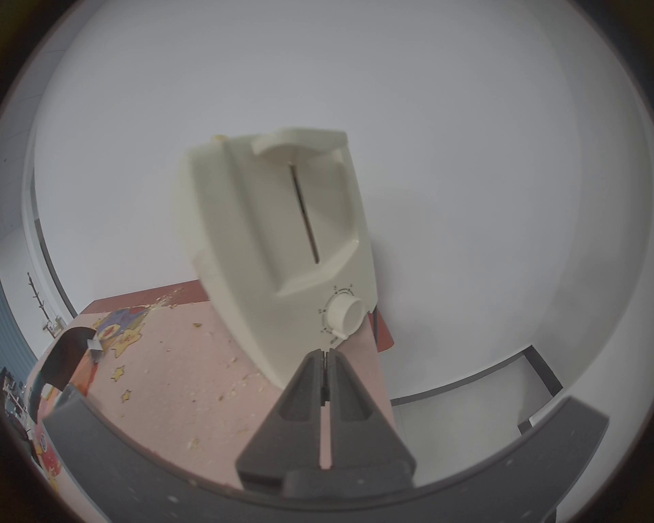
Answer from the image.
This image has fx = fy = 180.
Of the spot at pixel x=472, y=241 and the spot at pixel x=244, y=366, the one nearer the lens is the spot at pixel x=244, y=366.
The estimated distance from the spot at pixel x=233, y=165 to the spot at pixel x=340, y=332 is 12.0 centimetres.
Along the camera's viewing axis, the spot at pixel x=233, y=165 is 7.0 centimetres out.
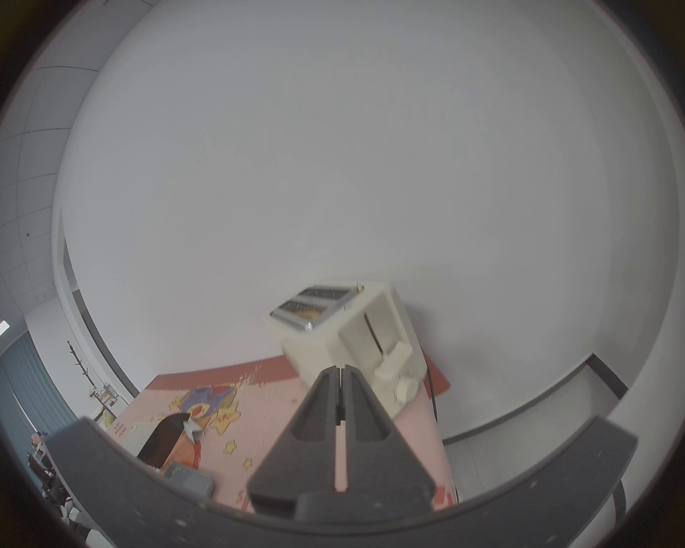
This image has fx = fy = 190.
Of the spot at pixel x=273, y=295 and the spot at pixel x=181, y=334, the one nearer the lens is the spot at pixel x=273, y=295.
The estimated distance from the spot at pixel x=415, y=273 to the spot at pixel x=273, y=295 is 30.6 centimetres.
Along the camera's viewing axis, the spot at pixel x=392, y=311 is 20.5 centimetres out.
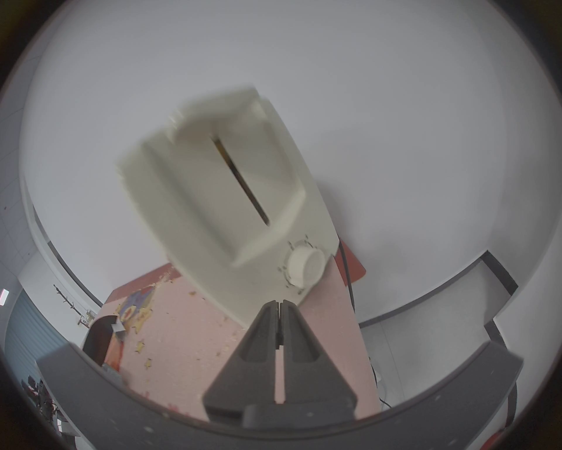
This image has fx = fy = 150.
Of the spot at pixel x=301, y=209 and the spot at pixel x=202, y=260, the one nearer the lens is the spot at pixel x=202, y=260.
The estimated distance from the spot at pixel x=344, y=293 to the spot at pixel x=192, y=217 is 13.4 centimetres.
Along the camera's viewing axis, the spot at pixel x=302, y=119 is 22.0 centimetres out.
